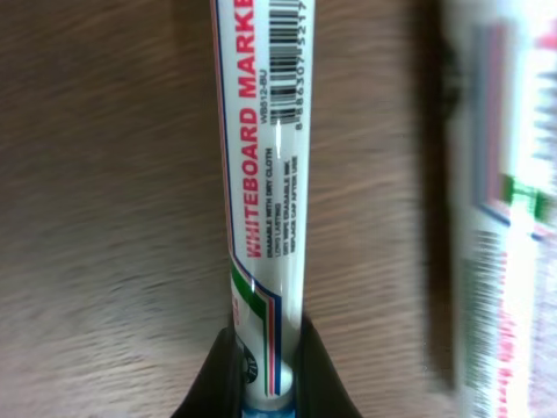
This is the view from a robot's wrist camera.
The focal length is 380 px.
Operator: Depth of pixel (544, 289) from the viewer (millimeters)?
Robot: Approximately 85 mm
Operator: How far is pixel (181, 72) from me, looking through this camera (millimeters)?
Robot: Approximately 69 mm
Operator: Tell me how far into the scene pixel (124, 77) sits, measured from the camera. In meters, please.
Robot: Approximately 0.070 m
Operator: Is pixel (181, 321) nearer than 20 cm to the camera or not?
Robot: Yes
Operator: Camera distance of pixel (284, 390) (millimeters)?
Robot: Approximately 81 mm
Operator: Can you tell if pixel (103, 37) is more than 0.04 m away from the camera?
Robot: Yes
